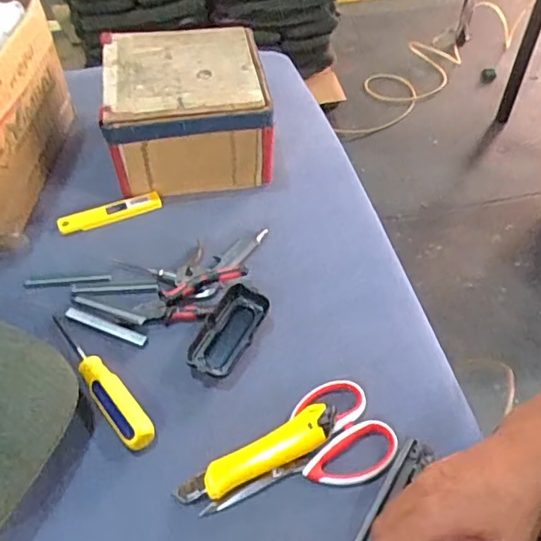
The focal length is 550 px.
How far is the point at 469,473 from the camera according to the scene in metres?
0.371

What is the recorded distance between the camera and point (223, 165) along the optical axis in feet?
2.467

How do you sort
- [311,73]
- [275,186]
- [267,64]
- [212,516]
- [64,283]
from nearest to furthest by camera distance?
[212,516] → [64,283] → [275,186] → [267,64] → [311,73]

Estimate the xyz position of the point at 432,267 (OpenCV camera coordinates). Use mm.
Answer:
(495, -8, 1676)

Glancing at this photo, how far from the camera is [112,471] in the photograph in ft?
1.688

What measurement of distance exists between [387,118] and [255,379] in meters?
1.806

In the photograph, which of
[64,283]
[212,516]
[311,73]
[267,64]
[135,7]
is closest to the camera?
[212,516]

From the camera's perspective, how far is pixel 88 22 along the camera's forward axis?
1.794m

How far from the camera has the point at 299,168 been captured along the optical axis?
0.822 metres

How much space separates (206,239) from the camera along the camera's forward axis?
0.704 metres

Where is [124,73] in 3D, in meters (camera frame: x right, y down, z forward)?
(-0.196, -0.263, 0.733)

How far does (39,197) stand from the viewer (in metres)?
0.738

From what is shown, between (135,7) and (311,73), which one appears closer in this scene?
(135,7)

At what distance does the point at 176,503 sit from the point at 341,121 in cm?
183.4

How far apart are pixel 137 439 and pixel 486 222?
1532 millimetres

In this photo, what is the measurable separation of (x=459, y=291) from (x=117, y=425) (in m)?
1.307

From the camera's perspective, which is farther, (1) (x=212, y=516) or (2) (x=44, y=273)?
(2) (x=44, y=273)

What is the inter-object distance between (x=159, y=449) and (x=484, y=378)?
111.4 centimetres

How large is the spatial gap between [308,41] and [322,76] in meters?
0.180

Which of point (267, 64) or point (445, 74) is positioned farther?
point (445, 74)

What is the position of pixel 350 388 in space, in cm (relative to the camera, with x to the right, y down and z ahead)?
(8.2, 12.2, 56.7)

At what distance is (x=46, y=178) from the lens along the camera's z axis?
2.476 ft

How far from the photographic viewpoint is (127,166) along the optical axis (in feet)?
2.376
